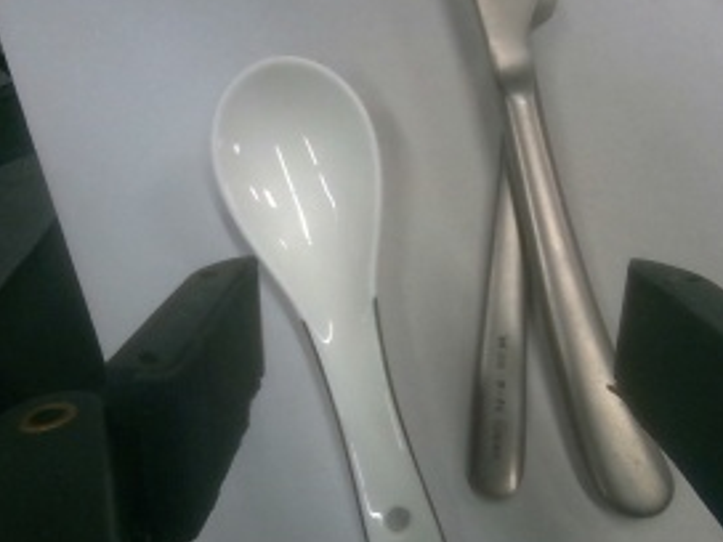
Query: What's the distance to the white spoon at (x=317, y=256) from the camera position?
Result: 148 mm
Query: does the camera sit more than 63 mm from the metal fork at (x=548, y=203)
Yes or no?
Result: yes
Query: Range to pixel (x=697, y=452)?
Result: 77 mm
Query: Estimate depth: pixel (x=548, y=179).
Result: 150 mm
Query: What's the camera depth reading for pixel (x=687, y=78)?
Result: 161 mm
